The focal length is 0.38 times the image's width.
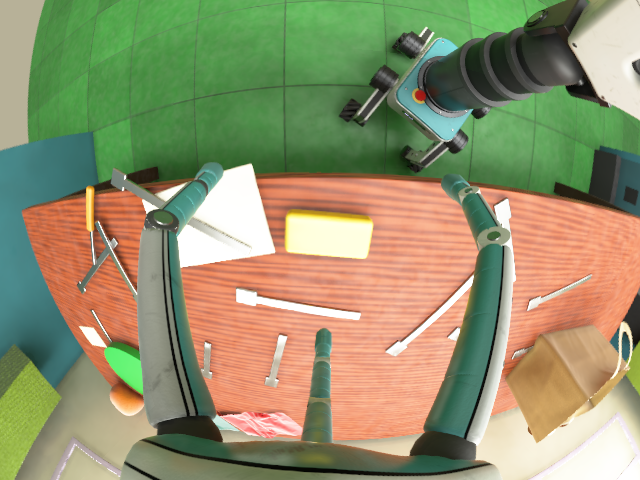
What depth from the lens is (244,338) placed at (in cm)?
46.4

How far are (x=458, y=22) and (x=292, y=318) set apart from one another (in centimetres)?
143.1

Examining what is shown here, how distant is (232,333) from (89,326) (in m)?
0.615

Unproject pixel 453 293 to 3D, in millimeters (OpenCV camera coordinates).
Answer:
(244, 98, 394)

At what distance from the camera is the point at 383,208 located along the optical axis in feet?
1.125

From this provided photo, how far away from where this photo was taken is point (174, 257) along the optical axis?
7.1cm

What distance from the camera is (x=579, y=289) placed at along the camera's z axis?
396 mm

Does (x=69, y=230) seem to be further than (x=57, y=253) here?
No

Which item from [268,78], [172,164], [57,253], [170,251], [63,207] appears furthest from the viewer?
[172,164]

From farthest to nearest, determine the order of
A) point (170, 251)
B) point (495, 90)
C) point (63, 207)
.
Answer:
point (63, 207) > point (495, 90) > point (170, 251)

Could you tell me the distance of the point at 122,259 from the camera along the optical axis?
404 millimetres

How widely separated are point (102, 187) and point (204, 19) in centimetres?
92.8

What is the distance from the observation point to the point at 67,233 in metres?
0.388

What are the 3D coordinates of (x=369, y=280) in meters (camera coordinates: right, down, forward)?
(0.081, 0.066, 0.393)

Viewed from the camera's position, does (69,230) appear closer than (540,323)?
Yes

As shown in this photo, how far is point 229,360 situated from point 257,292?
23.5 centimetres

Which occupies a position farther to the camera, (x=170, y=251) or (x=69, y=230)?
(x=69, y=230)

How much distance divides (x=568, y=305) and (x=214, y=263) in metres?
0.897

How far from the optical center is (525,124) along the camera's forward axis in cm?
88.5

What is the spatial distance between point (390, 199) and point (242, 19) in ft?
3.806

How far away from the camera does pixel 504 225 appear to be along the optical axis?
333 millimetres

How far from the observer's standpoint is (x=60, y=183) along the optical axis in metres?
0.787

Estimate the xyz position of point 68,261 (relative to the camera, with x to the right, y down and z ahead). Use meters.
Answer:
(-0.706, 0.060, 0.424)
